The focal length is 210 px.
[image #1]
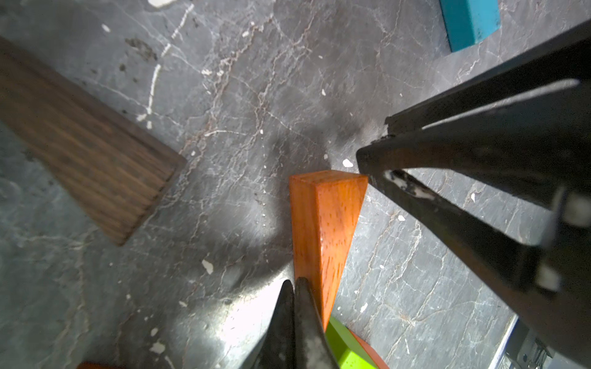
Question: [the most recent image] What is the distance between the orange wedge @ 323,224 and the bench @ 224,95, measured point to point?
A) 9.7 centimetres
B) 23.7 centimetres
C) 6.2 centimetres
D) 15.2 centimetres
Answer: C

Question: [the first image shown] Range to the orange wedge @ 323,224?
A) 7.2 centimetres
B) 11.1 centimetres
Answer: A

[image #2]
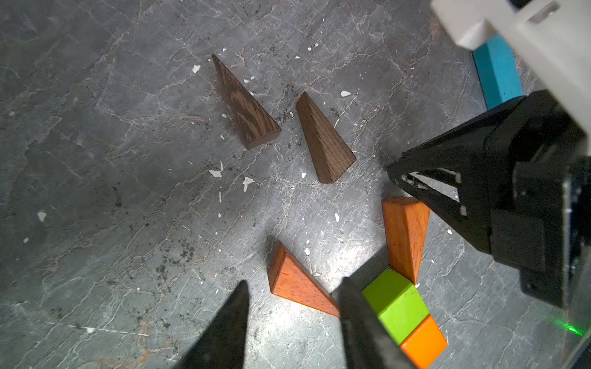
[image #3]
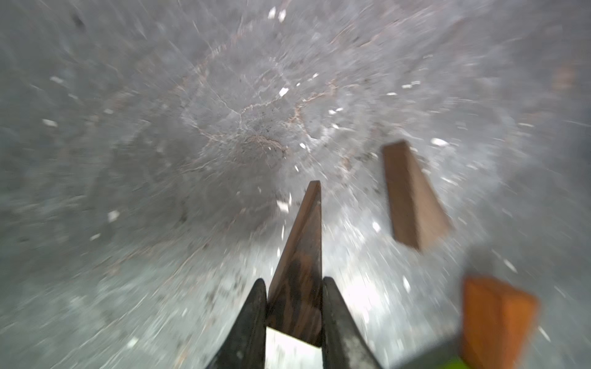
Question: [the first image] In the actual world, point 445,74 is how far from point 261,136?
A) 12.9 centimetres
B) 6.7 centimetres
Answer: A

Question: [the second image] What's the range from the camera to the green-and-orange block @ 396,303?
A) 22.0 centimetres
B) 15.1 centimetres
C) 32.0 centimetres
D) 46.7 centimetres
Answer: B

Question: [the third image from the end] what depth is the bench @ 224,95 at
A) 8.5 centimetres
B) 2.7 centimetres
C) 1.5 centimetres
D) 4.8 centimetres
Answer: A

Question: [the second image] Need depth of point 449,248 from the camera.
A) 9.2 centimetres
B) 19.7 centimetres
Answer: B

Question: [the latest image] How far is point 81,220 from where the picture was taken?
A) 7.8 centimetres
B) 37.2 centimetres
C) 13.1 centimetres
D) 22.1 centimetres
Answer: C

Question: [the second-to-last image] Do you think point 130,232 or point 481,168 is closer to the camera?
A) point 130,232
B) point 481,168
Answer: B

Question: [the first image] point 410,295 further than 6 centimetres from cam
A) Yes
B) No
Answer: A

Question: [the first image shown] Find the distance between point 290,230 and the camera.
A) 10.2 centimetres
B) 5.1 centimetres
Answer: A

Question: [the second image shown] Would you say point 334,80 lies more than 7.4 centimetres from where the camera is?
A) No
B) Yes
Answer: B

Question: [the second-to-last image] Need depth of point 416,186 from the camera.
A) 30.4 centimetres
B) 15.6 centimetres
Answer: B

